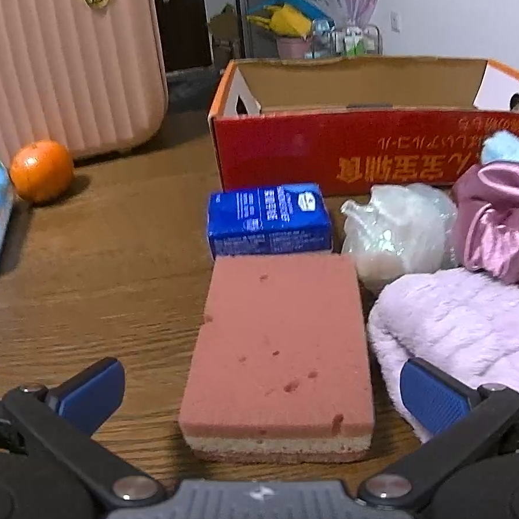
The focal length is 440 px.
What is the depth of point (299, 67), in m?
0.465
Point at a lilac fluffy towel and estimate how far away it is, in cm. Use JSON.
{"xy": [469, 332], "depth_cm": 13.9}
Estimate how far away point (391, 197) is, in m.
0.208
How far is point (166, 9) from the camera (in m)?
3.861
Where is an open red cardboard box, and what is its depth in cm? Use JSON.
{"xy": [359, 147], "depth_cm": 29.5}
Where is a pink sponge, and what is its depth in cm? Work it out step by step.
Position in the image: (281, 355)
Endpoints: (192, 357), (368, 357)
Span in the image = 368 - 192 = 176 px
Actual span ≈ 6.8 cm
Depth = focal length · actual span / span in the image = 440 · 6.8 / 176 = 17.0 cm
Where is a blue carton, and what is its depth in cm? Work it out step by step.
Position in the image: (269, 219)
Endpoints: (207, 225), (329, 216)
Span in the image = √((329 - 207)² + (225 - 216)²) = 122 px
Actual span ≈ 7.3 cm
Depth = focal length · actual span / span in the image = 440 · 7.3 / 122 = 26.3 cm
